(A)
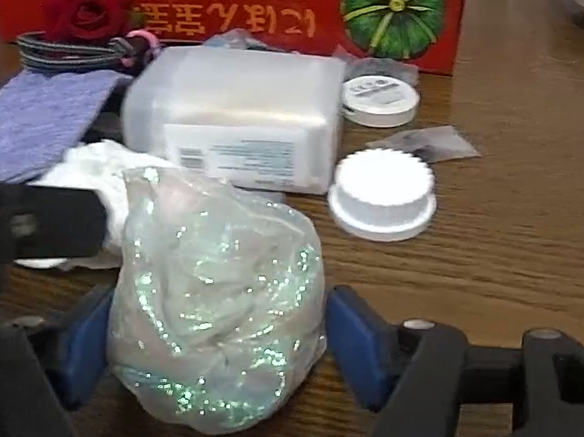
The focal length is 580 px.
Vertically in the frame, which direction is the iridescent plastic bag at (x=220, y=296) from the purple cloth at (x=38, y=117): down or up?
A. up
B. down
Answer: B
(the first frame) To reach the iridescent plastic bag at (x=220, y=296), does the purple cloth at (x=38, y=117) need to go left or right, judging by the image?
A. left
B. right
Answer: B
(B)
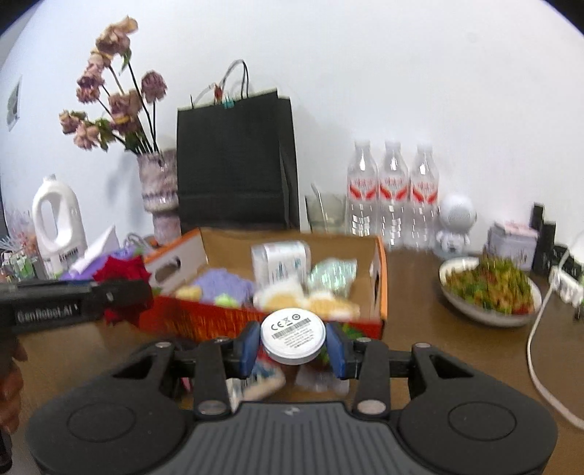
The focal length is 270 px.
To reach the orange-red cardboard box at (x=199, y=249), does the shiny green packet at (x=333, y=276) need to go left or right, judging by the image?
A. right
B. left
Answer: B
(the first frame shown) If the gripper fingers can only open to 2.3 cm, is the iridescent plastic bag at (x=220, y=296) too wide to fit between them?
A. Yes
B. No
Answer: A
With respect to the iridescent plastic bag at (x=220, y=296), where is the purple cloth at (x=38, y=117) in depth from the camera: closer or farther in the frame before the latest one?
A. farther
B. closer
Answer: A
